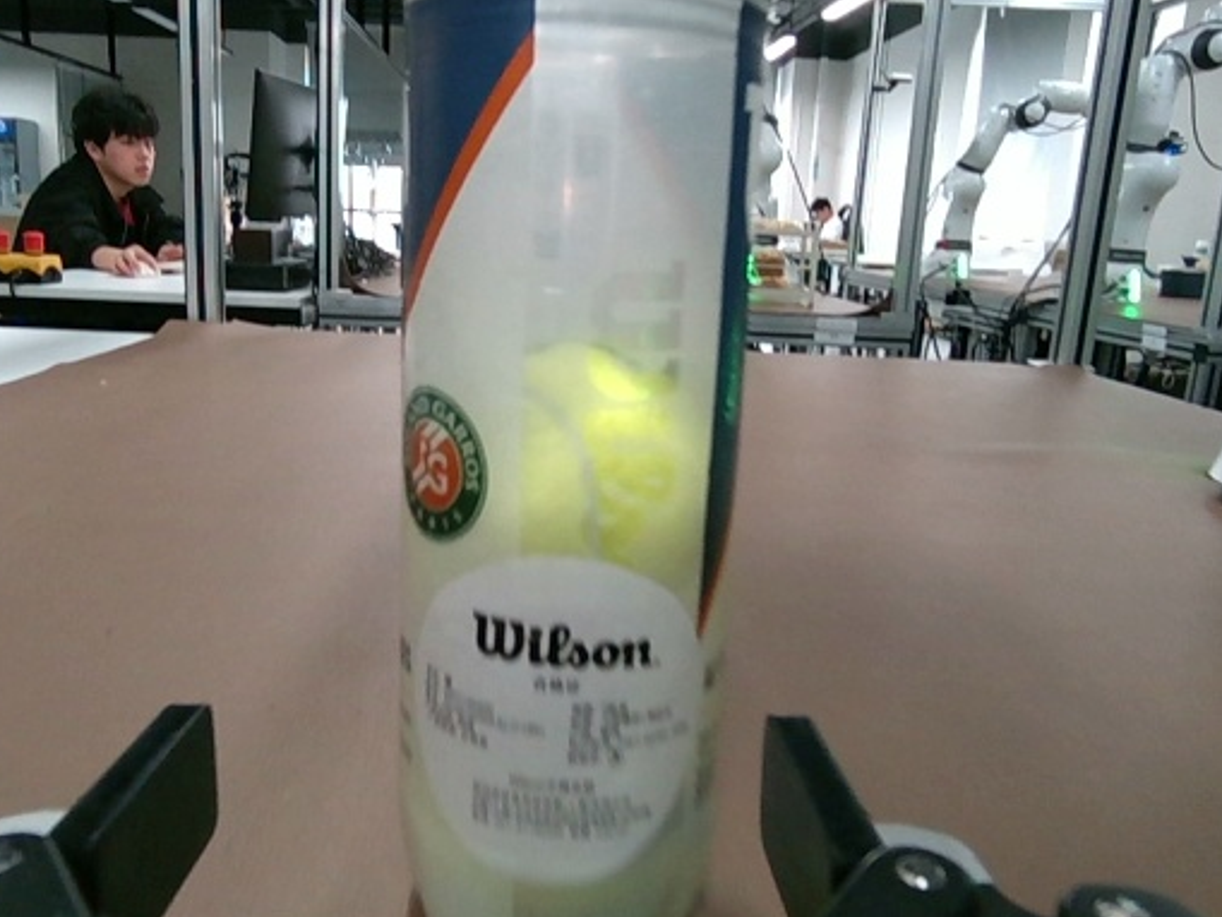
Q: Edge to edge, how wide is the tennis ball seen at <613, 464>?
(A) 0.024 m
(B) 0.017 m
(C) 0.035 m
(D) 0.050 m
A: (C) 0.035 m
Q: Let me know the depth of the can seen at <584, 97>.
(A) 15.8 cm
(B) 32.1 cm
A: (A) 15.8 cm
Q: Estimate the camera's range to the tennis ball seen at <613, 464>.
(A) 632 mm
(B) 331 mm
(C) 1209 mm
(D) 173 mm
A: (D) 173 mm
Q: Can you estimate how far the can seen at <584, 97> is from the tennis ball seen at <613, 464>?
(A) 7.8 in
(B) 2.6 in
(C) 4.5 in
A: (B) 2.6 in
